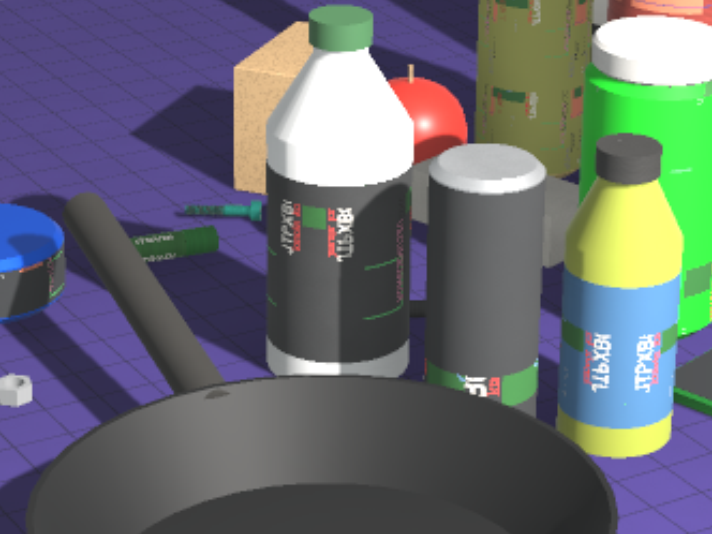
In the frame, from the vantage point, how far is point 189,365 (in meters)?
1.166

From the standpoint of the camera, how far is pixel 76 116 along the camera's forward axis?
158.3 centimetres

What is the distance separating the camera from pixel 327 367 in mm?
1243

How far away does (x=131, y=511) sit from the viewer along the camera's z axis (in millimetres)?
1116

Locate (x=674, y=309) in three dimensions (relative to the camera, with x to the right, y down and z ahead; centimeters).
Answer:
(14.5, 2.0, 117.2)

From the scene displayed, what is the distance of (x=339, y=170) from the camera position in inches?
47.29

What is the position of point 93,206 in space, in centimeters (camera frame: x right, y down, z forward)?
(-12.7, -2.9, 126.6)

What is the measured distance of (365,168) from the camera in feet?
3.947

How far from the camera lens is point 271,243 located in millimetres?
1240

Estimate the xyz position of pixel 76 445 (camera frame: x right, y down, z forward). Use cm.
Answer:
(-11.8, 7.5, 110.2)

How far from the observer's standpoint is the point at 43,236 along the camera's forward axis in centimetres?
132.7

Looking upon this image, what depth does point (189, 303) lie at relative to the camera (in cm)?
133.9
